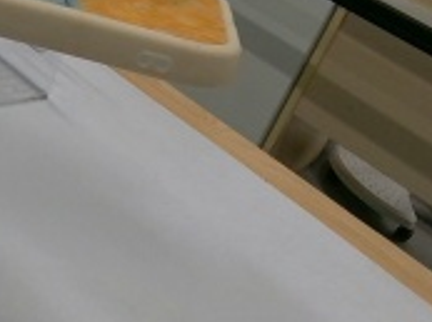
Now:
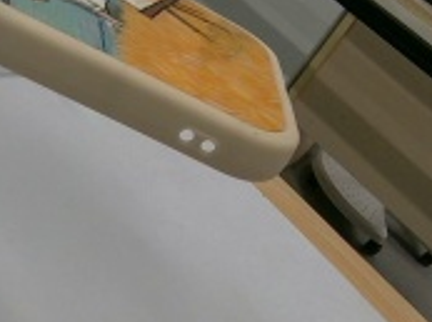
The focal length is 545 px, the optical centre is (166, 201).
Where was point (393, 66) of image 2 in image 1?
[391, 50]
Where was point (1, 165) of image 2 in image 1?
[14, 181]
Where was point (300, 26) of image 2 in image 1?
[294, 26]
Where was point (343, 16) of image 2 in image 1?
[334, 10]
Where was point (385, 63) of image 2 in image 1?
[384, 49]
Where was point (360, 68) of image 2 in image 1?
[360, 58]
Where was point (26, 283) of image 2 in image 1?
[47, 277]
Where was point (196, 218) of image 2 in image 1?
[202, 208]
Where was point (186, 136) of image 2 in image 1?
moved
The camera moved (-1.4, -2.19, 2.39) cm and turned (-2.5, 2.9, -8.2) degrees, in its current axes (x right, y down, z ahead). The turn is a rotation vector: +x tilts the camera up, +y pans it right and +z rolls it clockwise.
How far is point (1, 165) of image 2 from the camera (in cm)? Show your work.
Same point in image 1: (14, 181)
Lens distortion: small
Without the rotation = (14, 181) rotated by (2.5, -2.9, 8.2) degrees = (-10, 133)
Parallax in y = 133 − 165 = -32 px
Pixels from centre = 133 − 201 = -68 px
Depth = (focal length × move down − pixels from centre × move ahead) / parallax = (545 × (-2.19) − (-68) × 2.39) / (-32) = (-1193.55 − (-162.52)) / (-32) = -1031.03 / (-32) = 32.2 cm
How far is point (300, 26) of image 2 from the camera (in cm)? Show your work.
Same point in image 1: (294, 26)
Lens distortion: small
Without the rotation = (294, 26) rotated by (2.5, -2.9, 8.2) degrees = (292, 20)
Parallax in x = 292 − 300 = -8 px, too small to triangulate
Depth ≈ 144.6 cm
